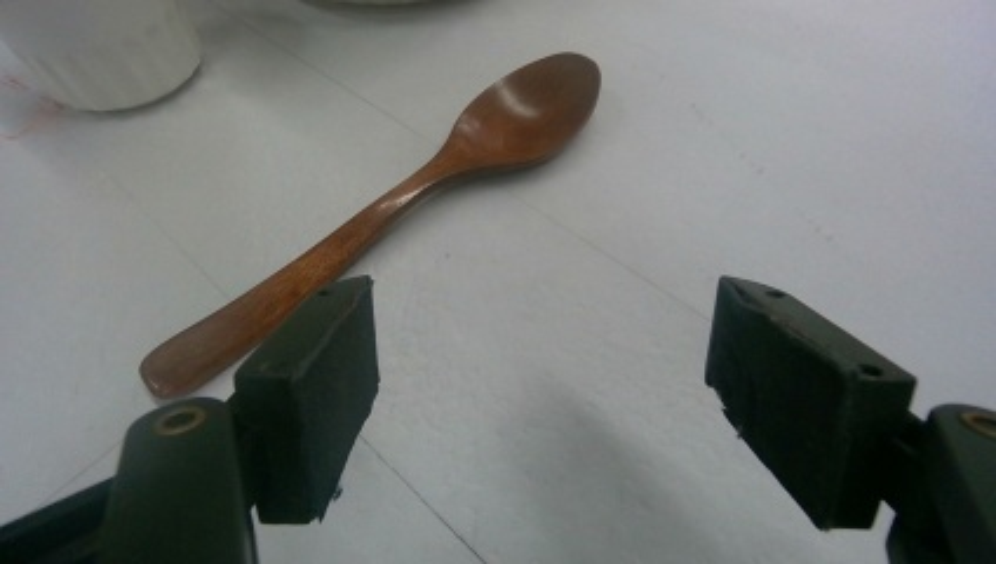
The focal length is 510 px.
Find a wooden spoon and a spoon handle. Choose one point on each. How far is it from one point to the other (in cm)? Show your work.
Wooden spoon: at (527, 113), depth ≈ 18.8 cm
Spoon handle: at (217, 341), depth ≈ 14.6 cm
Gap in the image plane ≈ 12.1 cm
Depth gap = 18.8 − 14.6 = 4.2 cm
Distance = √(gap in the image plane² + depth gap²) = √(12.1² + 4.2²) = 12.8 cm
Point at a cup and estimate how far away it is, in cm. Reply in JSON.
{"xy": [109, 52], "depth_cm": 18.6}
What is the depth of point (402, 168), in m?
0.19
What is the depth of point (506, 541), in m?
0.12
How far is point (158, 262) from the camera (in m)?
0.17
